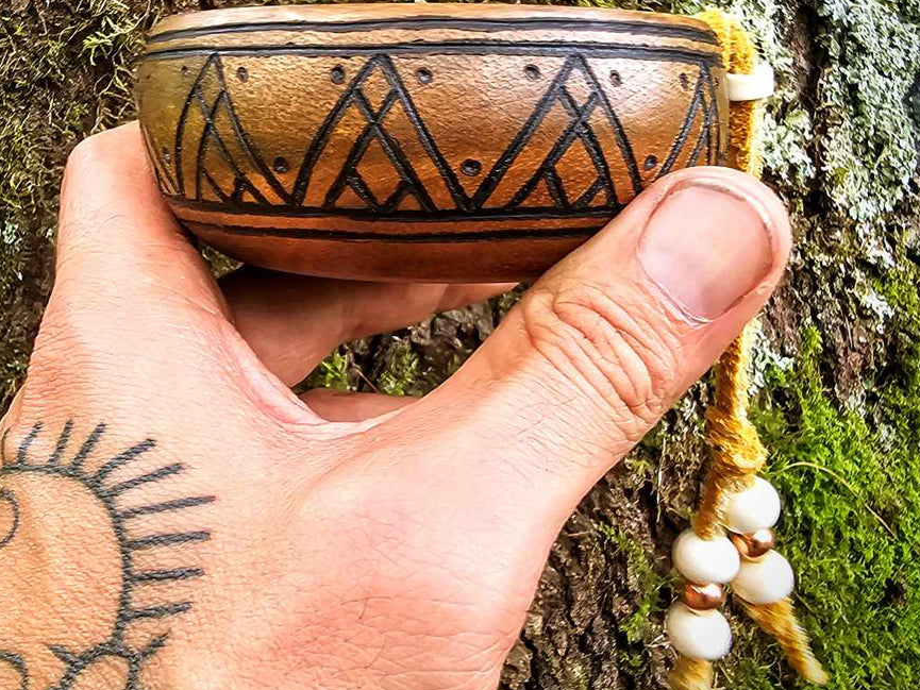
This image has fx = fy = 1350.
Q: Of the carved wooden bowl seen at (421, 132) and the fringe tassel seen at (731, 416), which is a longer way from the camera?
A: the fringe tassel
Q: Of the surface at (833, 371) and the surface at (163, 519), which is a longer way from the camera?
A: the surface at (833, 371)
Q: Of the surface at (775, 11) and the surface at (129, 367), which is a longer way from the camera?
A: the surface at (775, 11)
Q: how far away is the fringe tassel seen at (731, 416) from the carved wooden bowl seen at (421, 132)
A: 3.9 inches
